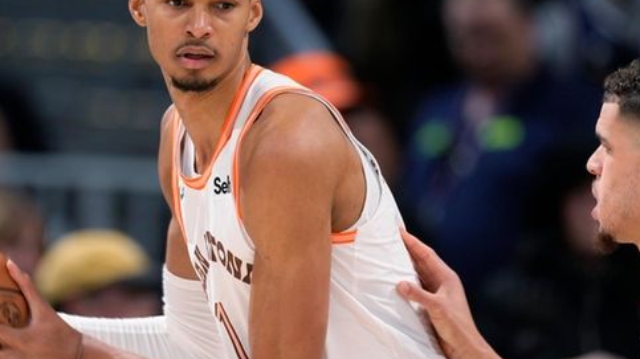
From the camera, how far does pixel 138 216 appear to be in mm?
20849

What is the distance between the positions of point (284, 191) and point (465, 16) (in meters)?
10.4

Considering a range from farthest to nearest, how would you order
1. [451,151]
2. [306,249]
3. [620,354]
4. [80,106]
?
[80,106], [451,151], [620,354], [306,249]

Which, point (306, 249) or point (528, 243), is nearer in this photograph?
point (306, 249)

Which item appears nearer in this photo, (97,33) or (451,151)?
(451,151)

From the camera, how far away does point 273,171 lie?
9921 mm

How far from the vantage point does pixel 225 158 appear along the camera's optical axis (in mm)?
10303

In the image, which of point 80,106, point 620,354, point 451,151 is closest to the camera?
point 620,354

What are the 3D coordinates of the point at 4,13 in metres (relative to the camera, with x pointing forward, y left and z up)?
(24.81, 2.03, 1.06)

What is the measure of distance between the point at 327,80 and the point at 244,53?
26.0 feet

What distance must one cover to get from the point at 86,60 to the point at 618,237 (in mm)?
14528

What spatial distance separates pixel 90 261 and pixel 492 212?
226 cm

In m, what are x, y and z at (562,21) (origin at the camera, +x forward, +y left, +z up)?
(21.77, -1.37, 0.89)

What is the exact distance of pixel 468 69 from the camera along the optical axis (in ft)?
66.9

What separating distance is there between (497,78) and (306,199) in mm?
10034

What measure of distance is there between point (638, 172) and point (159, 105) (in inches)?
554

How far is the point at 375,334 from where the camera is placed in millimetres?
10470

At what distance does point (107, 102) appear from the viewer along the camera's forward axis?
947 inches

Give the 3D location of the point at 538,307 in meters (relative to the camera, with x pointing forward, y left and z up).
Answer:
(16.75, -0.95, -0.56)

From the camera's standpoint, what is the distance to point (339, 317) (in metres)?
10.5

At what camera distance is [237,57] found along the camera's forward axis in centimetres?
1036

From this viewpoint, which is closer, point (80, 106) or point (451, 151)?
point (451, 151)

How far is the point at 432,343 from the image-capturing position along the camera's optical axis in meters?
10.8
